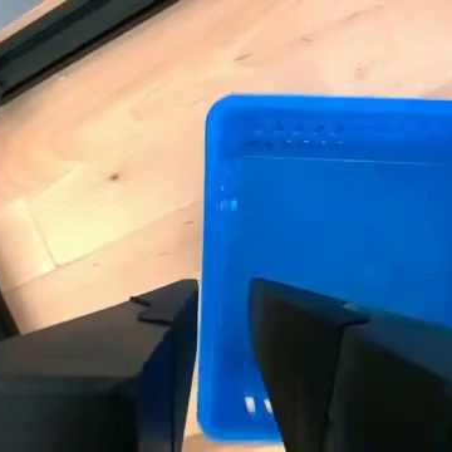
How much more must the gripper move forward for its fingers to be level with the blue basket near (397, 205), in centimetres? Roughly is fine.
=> 10
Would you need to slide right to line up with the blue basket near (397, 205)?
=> Yes
